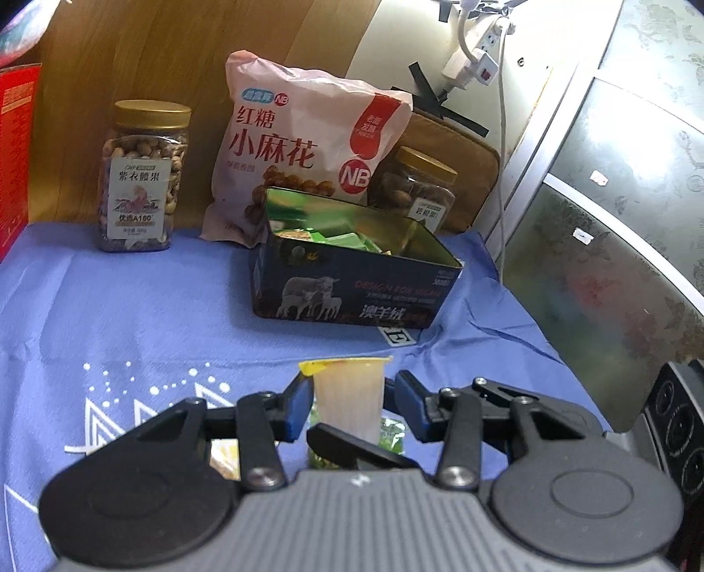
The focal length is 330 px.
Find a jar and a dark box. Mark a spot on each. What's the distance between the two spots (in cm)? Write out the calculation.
Jar: pixel (414, 185), depth ≈ 40.5 cm
Dark box: pixel (299, 279), depth ≈ 27.2 cm
Offset across the image ≈ 17.9 cm
Depth offset = 40.5 − 27.2 = 13.3 cm
Total distance = √(offset across the image² + depth offset²) = √(17.9² + 13.3²) = 22.3 cm
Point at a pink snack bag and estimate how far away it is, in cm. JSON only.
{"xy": [313, 132], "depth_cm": 32.3}
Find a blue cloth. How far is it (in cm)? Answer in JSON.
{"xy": [106, 340], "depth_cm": 18.6}
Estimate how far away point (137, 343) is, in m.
0.197
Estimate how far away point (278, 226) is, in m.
0.363
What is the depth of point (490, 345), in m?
0.389
